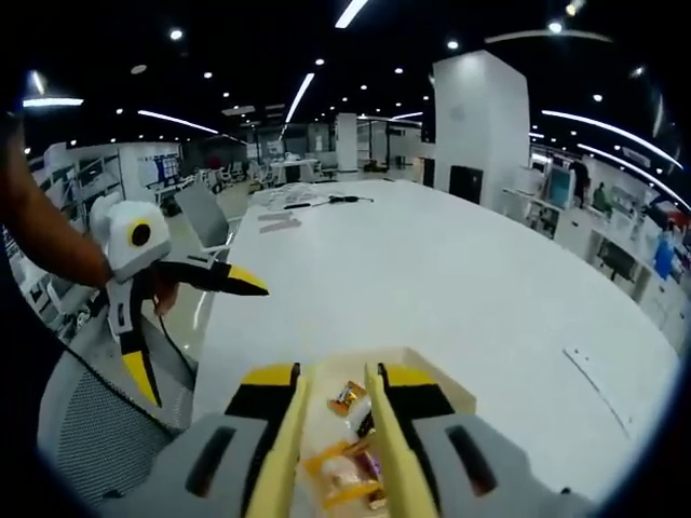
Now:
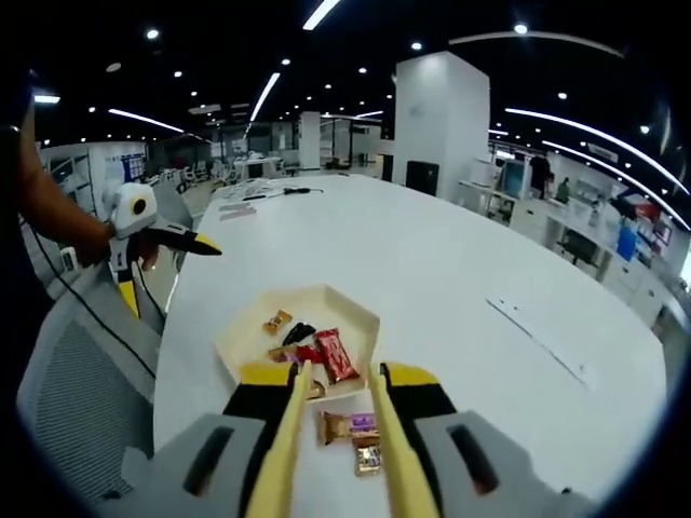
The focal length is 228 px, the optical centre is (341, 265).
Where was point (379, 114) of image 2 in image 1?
[417, 116]
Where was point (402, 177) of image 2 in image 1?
[445, 183]
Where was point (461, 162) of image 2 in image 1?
[504, 168]
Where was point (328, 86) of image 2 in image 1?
[364, 87]
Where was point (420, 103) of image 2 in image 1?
[460, 104]
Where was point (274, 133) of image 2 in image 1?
[310, 134]
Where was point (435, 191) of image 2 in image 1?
[479, 199]
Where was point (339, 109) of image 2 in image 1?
[375, 111]
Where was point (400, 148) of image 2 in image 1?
[441, 152]
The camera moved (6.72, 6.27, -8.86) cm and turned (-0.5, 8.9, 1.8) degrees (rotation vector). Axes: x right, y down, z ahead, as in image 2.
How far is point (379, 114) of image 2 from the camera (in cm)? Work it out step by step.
Same point in image 1: (417, 116)
Lens distortion: too large to triangulate
Depth by eye ≈ 556.2 cm
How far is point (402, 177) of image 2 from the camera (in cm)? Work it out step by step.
Same point in image 1: (445, 183)
Lens distortion: too large to triangulate
Depth by eye ≈ 310.2 cm
